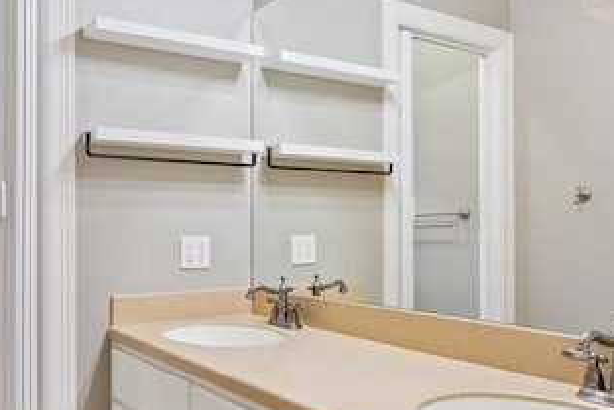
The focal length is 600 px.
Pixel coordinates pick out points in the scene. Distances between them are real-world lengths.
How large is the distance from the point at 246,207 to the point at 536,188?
3.59 feet

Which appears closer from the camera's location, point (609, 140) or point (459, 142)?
point (609, 140)

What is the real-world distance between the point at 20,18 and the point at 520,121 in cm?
144

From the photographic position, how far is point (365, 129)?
1936 millimetres

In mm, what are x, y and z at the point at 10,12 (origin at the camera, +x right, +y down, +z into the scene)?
(-912, -589, 1793)

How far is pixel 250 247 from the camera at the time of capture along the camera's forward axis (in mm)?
2222

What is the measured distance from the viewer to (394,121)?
1.83 m

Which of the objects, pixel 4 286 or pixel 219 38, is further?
pixel 219 38

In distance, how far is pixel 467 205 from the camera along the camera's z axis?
1.60m

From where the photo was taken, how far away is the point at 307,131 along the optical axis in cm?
213

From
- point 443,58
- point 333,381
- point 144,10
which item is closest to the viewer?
point 333,381

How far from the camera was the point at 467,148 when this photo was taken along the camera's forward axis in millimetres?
1611

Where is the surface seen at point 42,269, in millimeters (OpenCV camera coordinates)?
(-807, 195, 1761)

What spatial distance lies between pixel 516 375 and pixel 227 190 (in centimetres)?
119

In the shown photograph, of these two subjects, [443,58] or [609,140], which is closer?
[609,140]

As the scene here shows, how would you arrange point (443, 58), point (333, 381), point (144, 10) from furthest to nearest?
1. point (144, 10)
2. point (443, 58)
3. point (333, 381)

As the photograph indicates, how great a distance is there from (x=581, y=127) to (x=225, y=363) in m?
0.91

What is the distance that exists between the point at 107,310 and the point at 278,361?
756 millimetres

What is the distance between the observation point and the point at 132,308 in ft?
6.33

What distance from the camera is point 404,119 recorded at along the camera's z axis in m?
1.80

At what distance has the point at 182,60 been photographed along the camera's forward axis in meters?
2.08

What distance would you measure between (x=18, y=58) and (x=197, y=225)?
0.78 metres

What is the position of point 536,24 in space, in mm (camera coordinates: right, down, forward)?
(495, -393, 1398)
